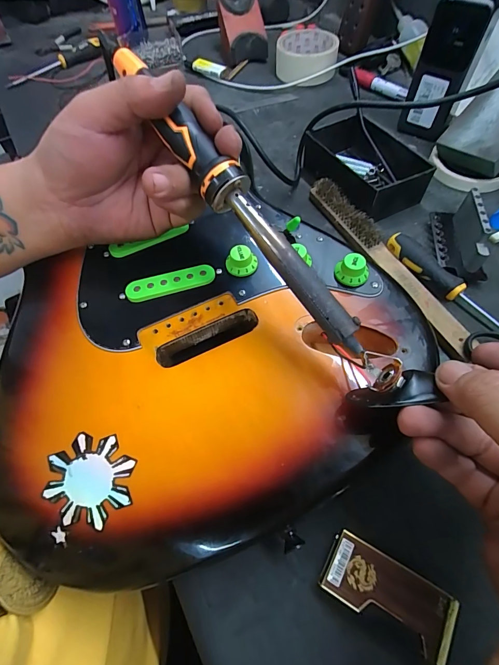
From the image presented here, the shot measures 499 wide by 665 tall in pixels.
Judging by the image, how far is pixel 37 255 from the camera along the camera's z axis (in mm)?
271

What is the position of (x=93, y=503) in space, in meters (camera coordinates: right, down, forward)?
(-0.091, 0.100, 0.198)

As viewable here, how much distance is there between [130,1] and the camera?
1.849 feet

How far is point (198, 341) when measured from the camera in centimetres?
26.1

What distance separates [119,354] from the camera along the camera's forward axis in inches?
9.45

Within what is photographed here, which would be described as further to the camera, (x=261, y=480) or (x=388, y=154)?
(x=388, y=154)

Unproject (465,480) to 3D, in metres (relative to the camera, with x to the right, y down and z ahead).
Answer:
(0.113, 0.078, 0.178)

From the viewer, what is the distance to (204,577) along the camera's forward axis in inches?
8.27

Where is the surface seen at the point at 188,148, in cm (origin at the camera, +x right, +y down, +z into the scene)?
(-3.8, -11.3, 20.8)

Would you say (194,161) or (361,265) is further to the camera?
(361,265)

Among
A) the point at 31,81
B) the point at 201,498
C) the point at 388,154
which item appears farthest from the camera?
the point at 31,81

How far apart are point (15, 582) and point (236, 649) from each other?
0.137 metres

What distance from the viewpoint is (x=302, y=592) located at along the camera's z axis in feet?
0.669

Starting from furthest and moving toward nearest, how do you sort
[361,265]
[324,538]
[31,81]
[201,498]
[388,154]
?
1. [31,81]
2. [388,154]
3. [361,265]
4. [324,538]
5. [201,498]

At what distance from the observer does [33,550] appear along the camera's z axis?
0.712 ft

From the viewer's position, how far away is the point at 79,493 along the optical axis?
200mm

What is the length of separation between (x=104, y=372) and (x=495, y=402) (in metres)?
0.224

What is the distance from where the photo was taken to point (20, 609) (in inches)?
7.79

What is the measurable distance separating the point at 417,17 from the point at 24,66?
65.5 cm

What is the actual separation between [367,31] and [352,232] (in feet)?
1.411

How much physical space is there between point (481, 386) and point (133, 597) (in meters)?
0.285

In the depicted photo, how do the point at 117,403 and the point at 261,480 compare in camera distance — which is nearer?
the point at 261,480

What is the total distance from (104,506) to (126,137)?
228mm
